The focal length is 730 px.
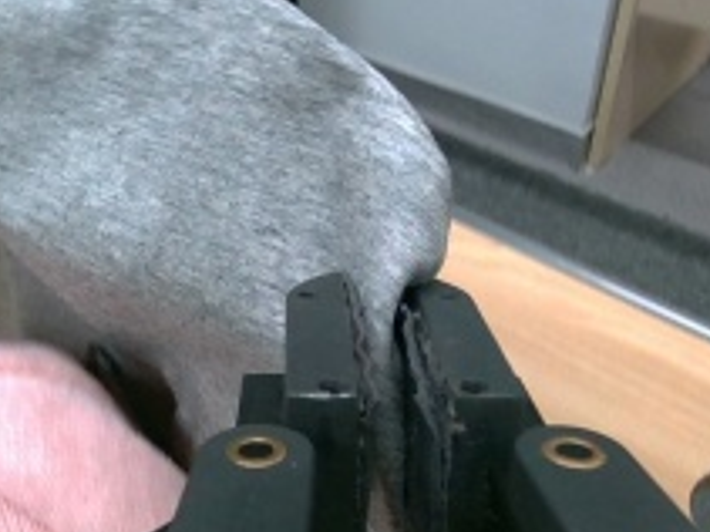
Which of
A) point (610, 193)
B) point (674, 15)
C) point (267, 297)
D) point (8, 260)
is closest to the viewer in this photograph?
point (267, 297)

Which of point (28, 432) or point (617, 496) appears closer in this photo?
point (617, 496)

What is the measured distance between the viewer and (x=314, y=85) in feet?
0.41

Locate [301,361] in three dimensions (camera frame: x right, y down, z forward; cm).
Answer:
(-0.6, 1.1, 8.4)

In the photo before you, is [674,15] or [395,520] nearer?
[395,520]

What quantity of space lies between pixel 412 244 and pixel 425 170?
1.3 centimetres

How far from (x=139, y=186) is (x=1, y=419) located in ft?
0.16

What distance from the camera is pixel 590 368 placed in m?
0.37

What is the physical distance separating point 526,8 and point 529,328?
112.3 centimetres

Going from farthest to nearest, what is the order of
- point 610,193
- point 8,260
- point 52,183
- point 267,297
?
point 610,193, point 8,260, point 52,183, point 267,297

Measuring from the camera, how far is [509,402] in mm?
78

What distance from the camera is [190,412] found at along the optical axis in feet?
0.52

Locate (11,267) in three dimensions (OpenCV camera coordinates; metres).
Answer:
(-0.088, 0.000, 0.181)

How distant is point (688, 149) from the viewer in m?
1.51

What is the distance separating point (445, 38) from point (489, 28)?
112 millimetres

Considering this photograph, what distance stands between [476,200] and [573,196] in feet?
0.60

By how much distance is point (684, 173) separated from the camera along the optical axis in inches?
57.22

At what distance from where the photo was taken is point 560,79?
4.627ft

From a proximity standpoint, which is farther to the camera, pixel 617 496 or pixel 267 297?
pixel 267 297

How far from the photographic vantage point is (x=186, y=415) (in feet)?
0.52

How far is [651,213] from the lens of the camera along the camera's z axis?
1.37 m

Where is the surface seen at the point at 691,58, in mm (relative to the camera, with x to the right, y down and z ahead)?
(729, -449, 1646)

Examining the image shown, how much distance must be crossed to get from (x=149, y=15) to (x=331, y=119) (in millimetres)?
45
